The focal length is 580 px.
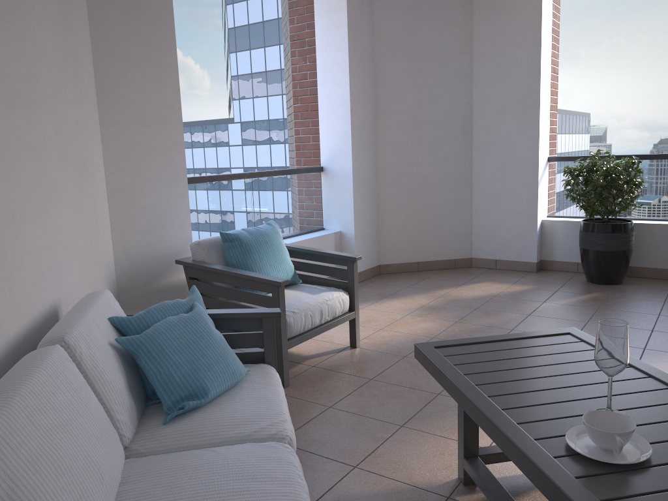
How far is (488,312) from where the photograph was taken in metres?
4.37

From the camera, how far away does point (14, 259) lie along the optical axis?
5.83 ft

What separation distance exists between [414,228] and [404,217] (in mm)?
155

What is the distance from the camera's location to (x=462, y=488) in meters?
2.15

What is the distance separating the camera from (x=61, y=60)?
2.48 m

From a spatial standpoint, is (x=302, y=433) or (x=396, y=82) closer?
(x=302, y=433)

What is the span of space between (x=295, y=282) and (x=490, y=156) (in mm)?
2919

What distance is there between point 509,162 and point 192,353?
14.4 ft

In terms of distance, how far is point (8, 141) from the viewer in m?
1.80

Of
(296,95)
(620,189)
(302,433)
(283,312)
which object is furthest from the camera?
(296,95)

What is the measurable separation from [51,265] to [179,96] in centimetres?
177

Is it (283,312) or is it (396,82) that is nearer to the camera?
(283,312)

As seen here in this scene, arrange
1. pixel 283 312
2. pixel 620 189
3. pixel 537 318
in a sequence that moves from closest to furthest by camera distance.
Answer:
pixel 283 312 < pixel 537 318 < pixel 620 189

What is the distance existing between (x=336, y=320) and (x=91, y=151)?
1643 millimetres

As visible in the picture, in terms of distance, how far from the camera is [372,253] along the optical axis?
567cm

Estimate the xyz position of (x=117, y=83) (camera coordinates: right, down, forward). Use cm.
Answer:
(-121, -93, 323)

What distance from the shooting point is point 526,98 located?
17.8 feet

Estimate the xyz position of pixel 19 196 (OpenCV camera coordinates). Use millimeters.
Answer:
(-1012, -175, 1860)

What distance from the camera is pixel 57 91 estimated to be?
238cm

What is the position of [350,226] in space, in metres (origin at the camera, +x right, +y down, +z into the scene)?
(0.15, -0.23, 5.38)

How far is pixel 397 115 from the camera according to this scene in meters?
5.59

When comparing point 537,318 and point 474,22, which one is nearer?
point 537,318

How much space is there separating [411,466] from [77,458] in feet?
4.55
